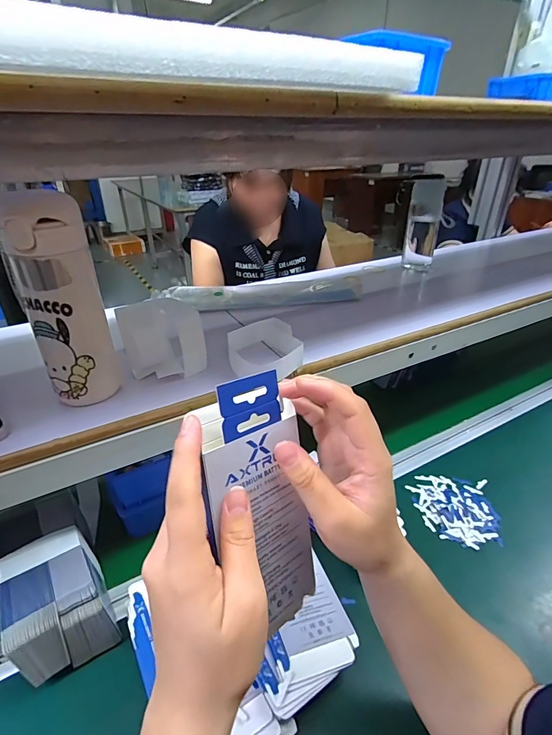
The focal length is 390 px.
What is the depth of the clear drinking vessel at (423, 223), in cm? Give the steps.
Endpoints: (430, 178), (416, 269)
True span ≈ 17.9 cm
Span in the image = √((430 - 416)² + (269 - 178)²) = 92 px
Depth = focal length · true span / span in the image = 390 · 17.9 / 92 = 75.9 cm
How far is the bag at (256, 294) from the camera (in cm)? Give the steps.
Endpoints: (151, 296), (360, 282)
True span ≈ 34.1 cm
Span in the image = √((360 - 151)² + (296 - 282)²) = 209 px
Depth = focal length · true span / span in the image = 390 · 34.1 / 209 = 63.6 cm
